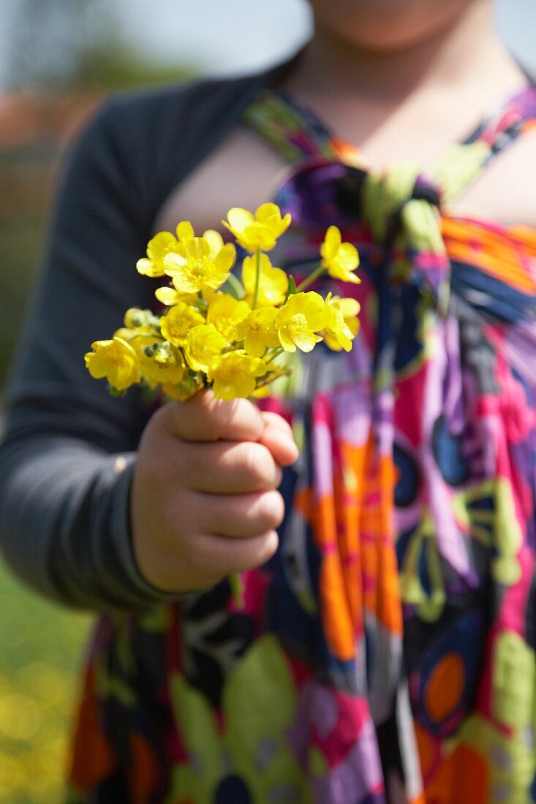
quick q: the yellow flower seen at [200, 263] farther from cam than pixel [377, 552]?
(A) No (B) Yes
A
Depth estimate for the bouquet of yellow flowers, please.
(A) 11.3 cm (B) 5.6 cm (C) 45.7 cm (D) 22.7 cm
C
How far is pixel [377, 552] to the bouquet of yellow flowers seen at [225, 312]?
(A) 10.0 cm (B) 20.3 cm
B
